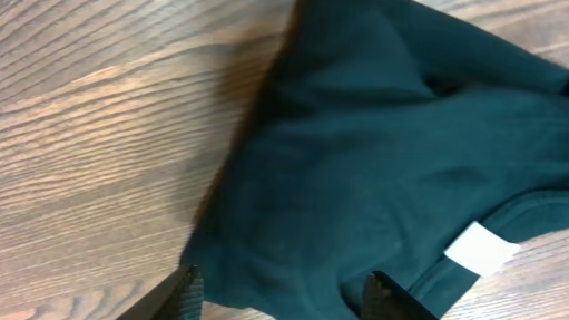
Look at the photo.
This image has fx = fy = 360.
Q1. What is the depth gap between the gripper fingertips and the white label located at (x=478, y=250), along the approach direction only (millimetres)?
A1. 107

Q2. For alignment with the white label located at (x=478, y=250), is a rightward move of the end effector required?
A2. Yes

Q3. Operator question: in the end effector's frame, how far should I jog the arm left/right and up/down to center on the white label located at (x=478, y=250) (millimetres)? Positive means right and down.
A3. [122, 81]

